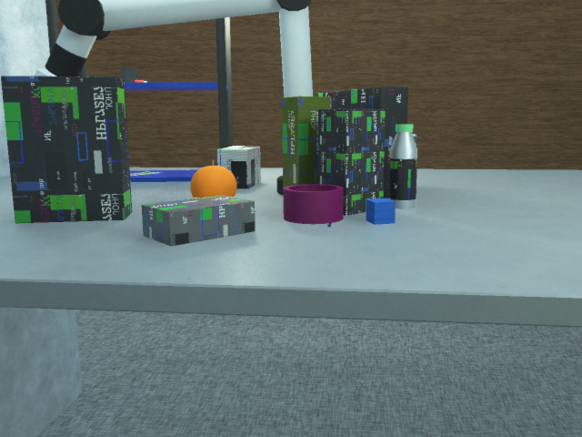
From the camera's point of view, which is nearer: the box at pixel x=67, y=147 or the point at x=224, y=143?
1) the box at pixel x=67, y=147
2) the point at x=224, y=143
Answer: 1) the box at pixel x=67, y=147
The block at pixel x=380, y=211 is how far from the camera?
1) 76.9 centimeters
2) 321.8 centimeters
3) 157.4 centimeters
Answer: 1) 76.9 centimeters
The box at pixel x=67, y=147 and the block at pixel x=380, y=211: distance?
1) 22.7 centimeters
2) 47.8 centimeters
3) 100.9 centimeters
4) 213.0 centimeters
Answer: 2) 47.8 centimeters
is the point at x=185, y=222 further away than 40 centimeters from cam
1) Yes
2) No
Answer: 1) Yes
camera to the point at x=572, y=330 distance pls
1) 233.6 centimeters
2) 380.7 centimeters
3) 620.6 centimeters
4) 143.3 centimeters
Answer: 1) 233.6 centimeters
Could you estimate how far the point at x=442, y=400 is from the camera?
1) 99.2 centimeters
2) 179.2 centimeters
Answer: 2) 179.2 centimeters
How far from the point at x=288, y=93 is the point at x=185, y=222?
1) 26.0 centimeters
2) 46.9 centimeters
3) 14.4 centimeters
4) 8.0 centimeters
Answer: 2) 46.9 centimeters
